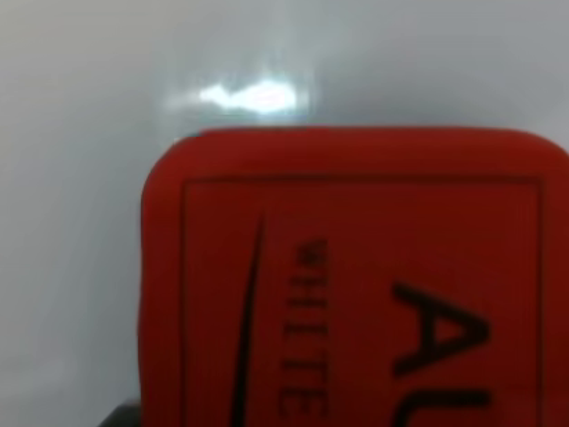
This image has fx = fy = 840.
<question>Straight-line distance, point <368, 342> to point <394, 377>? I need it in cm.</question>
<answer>0.5 cm</answer>
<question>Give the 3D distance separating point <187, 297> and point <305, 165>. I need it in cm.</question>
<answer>2.0 cm</answer>
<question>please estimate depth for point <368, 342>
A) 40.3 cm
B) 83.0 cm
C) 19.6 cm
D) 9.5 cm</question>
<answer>D</answer>
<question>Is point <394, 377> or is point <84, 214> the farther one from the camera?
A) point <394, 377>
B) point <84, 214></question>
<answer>B</answer>
